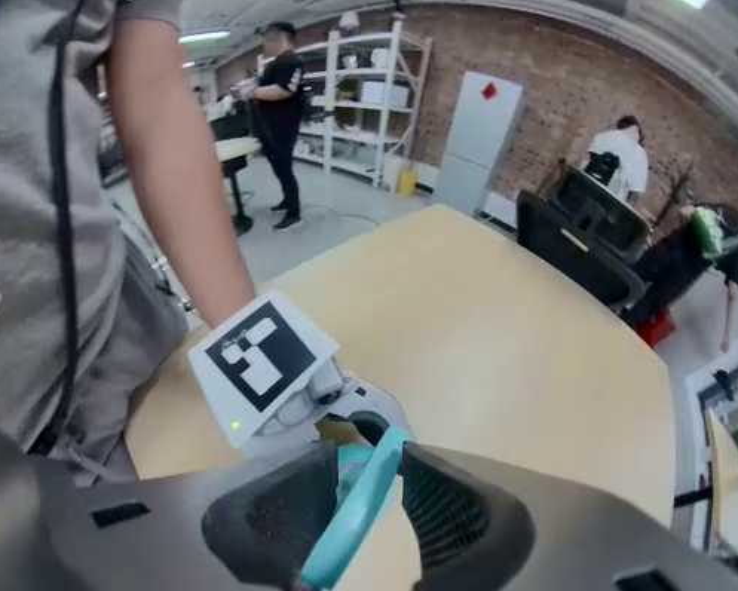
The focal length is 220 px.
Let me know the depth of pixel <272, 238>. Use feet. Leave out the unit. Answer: 6.5
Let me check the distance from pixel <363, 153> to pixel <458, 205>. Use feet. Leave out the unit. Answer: 5.9
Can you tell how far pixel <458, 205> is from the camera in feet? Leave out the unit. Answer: 7.8
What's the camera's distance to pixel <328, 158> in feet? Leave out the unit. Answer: 10.1
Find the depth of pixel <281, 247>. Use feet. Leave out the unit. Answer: 6.3
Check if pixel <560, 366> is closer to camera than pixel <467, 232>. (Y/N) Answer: Y
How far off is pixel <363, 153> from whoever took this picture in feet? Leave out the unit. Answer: 10.7
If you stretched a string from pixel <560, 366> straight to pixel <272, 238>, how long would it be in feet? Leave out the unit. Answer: 7.1
